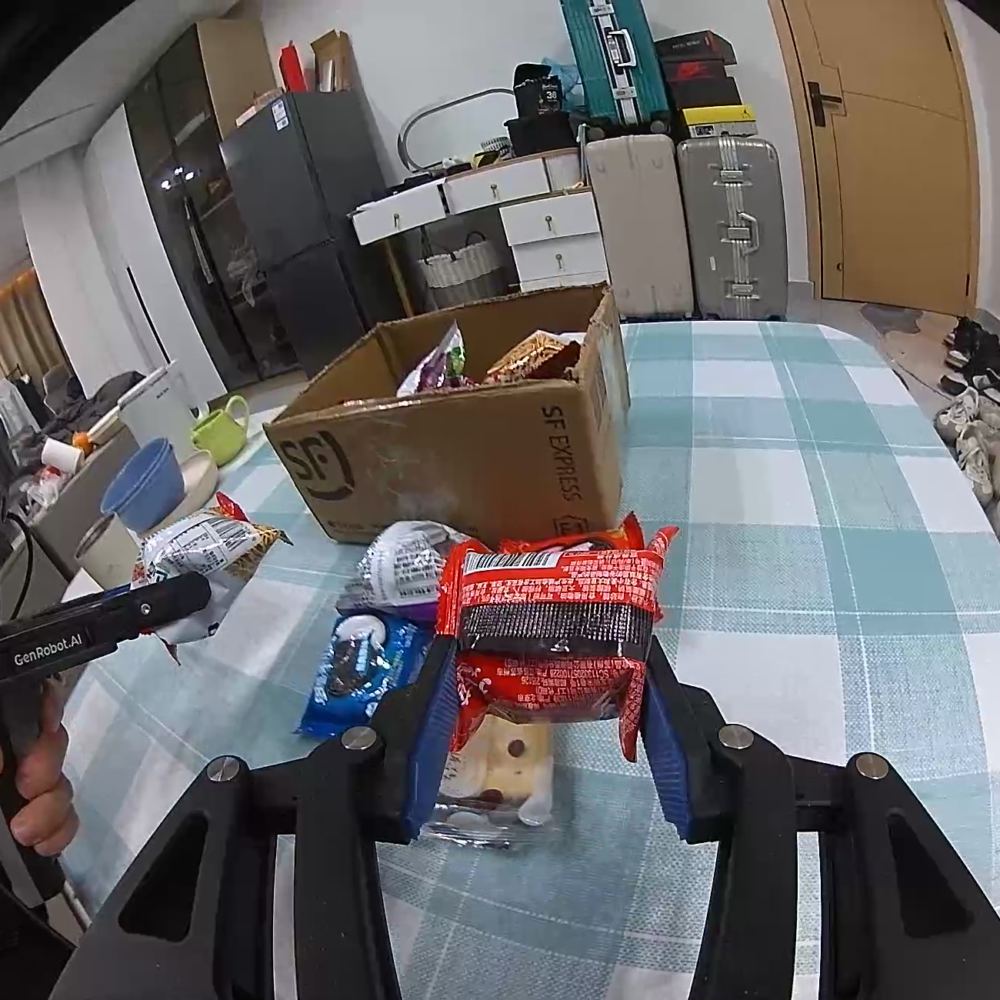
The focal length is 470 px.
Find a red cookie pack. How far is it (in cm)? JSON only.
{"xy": [551, 623], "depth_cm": 10.6}
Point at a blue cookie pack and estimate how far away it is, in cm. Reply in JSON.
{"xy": [375, 654], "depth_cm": 22.3}
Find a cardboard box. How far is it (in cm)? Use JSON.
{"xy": [516, 460], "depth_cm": 23.9}
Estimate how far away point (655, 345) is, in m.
0.496
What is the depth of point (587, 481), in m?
0.239
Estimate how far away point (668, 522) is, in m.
0.288
